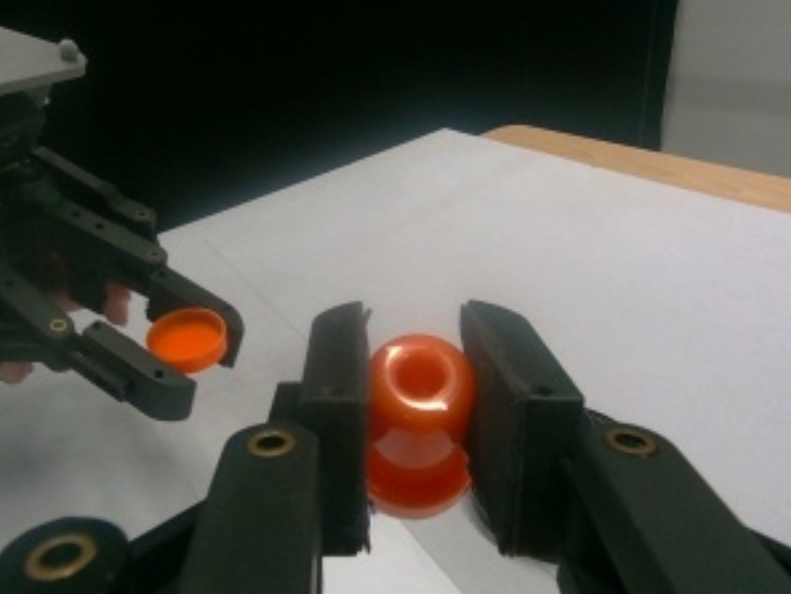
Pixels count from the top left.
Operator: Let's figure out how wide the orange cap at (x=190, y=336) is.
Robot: That'd be about 2.7 centimetres.
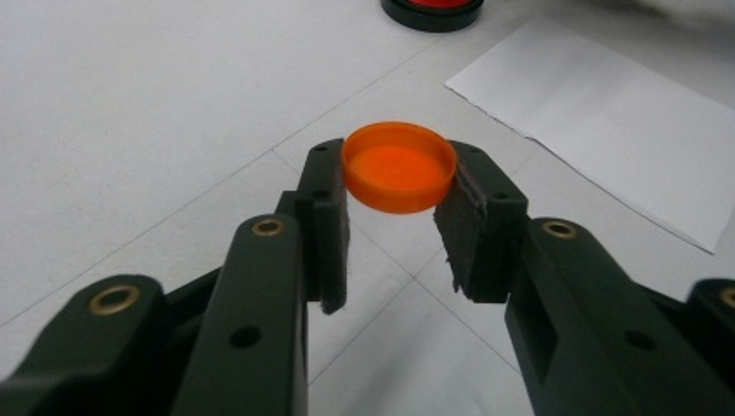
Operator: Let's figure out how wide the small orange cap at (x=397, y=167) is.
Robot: That'd be about 3.1 centimetres.
